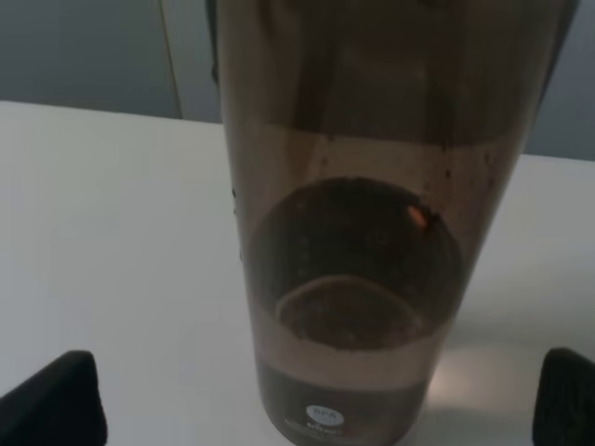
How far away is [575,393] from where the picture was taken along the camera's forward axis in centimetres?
10.2

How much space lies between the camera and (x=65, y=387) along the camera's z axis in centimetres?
10.2

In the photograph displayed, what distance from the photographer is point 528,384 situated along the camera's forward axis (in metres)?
0.238

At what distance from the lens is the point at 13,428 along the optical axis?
0.087 meters

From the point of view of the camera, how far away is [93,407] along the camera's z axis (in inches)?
4.52

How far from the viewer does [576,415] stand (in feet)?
0.332

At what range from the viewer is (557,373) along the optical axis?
108mm

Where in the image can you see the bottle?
[358,233]

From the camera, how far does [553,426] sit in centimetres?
10.9
